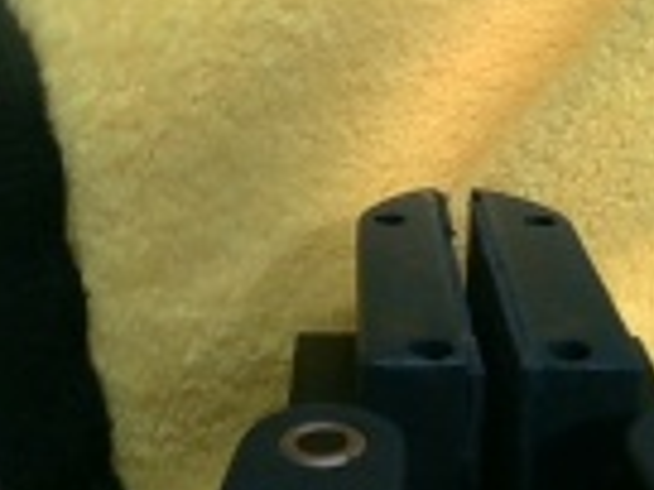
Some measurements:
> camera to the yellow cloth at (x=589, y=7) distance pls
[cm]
Roughly 13.5 centimeters
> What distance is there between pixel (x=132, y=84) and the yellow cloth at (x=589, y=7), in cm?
Roughly 6.6 centimeters
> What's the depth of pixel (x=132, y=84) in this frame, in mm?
Roughly 100 millimeters
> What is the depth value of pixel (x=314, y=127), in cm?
Roughly 11.0 centimeters
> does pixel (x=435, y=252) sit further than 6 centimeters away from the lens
Yes
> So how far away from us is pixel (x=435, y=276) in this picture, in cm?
Roughly 8.8 centimeters
